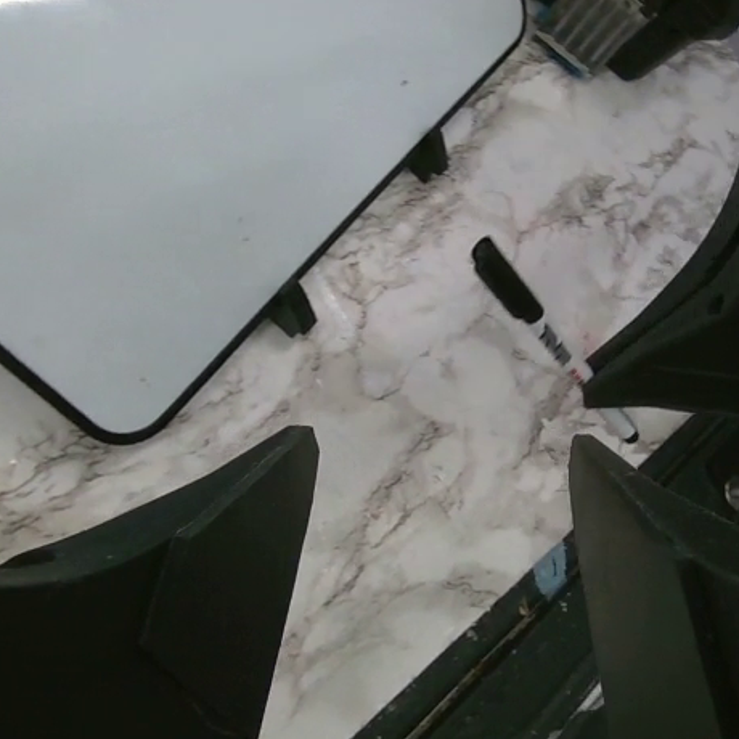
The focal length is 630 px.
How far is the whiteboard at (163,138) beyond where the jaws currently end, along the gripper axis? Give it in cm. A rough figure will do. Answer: 17 centimetres
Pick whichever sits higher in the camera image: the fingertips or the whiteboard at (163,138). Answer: the whiteboard at (163,138)
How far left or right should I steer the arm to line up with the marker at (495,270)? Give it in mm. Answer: right 20 millimetres
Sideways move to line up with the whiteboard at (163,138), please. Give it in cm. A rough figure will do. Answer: left 12 centimetres
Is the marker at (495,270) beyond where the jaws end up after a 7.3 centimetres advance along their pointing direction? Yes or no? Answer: yes
